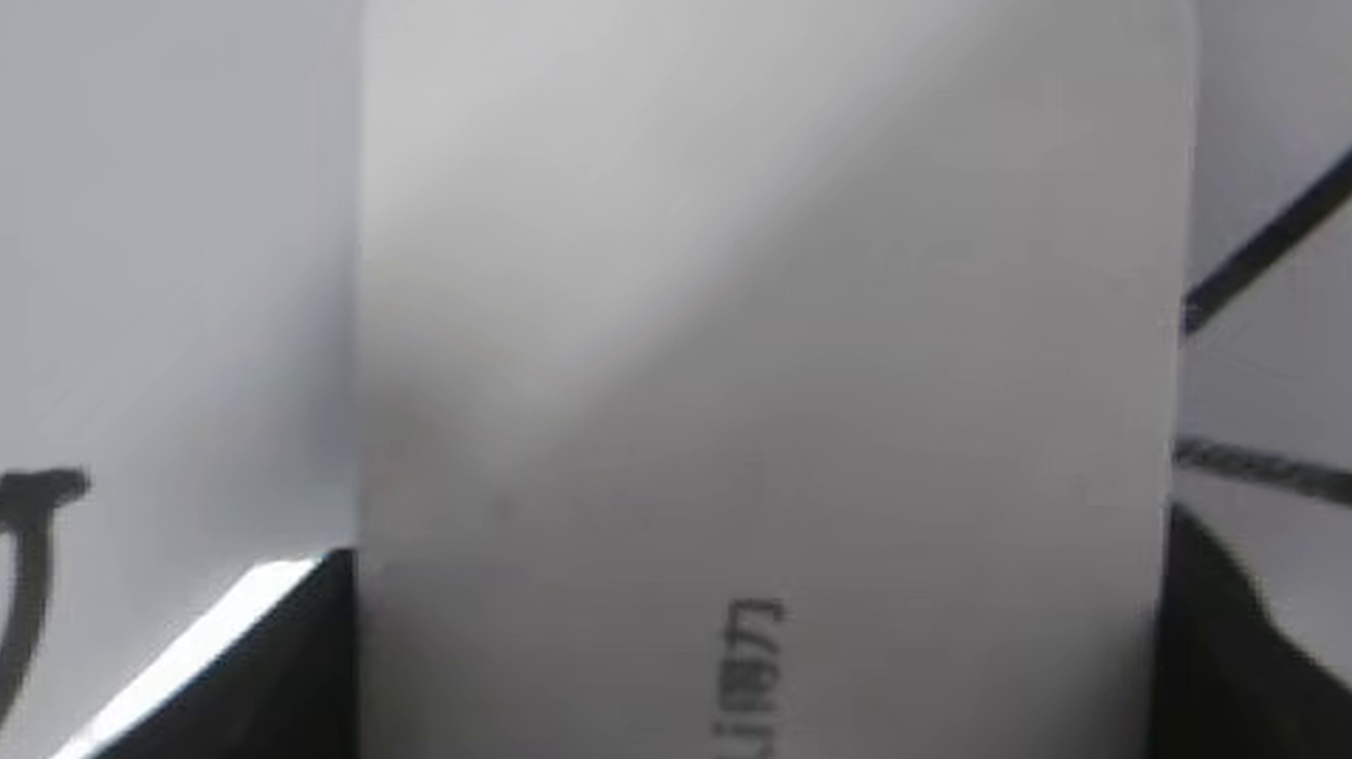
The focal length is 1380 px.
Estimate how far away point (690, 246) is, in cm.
10.1
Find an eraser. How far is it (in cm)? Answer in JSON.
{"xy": [769, 483], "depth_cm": 10.2}
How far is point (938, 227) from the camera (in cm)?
10.0
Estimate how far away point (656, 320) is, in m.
0.10
